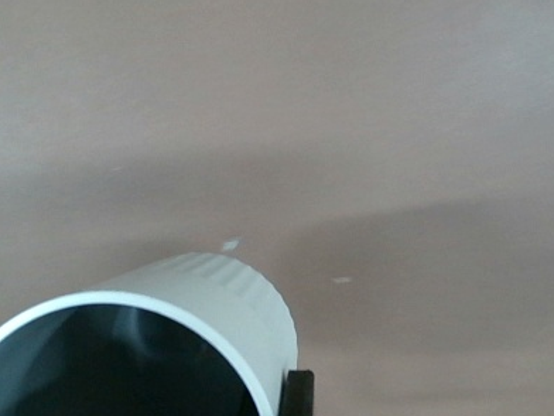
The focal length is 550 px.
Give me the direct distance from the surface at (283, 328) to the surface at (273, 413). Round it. Approximately 8 cm.
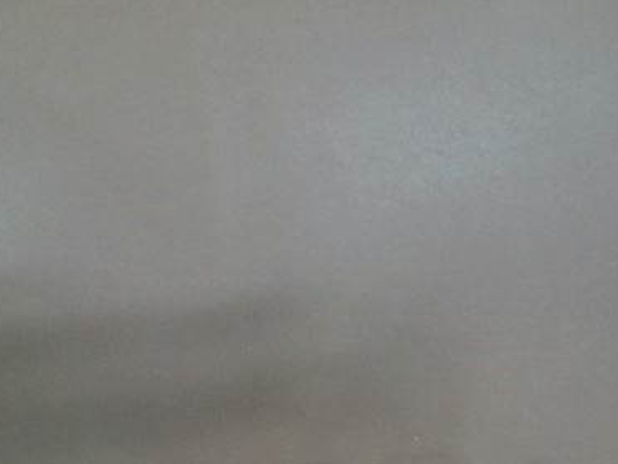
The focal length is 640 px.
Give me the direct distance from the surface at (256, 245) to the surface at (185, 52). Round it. Approximately 19 cm.
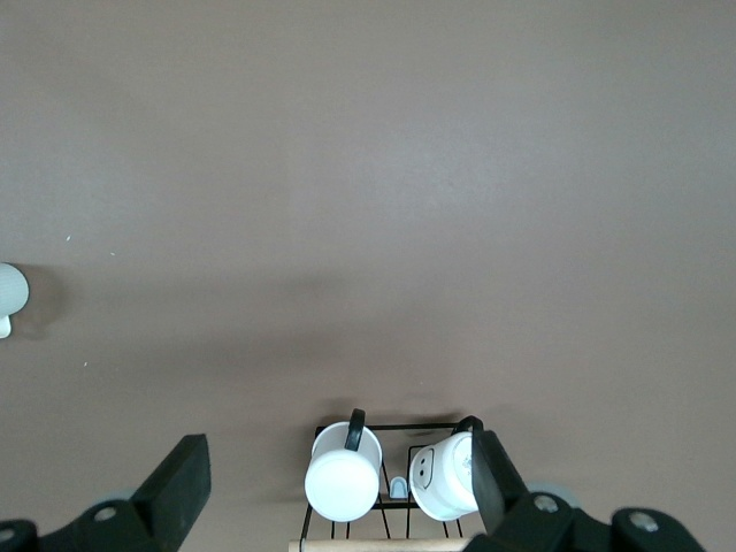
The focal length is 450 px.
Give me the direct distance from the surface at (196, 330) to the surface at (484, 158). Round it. Approximately 47 cm.
